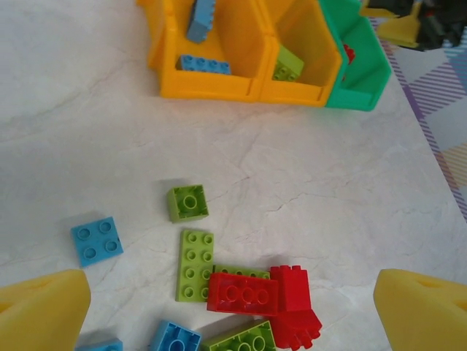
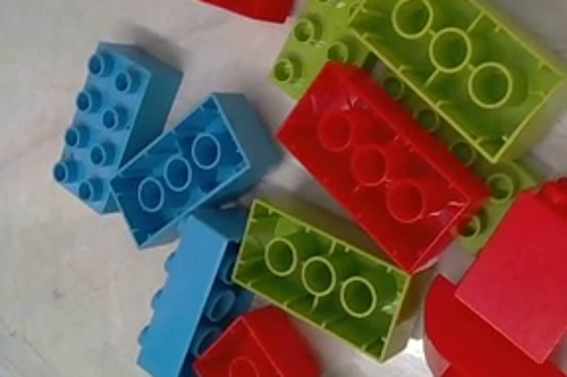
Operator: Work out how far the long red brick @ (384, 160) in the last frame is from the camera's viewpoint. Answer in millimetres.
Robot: 242 mm
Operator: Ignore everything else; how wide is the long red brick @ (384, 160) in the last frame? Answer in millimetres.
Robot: 36 mm
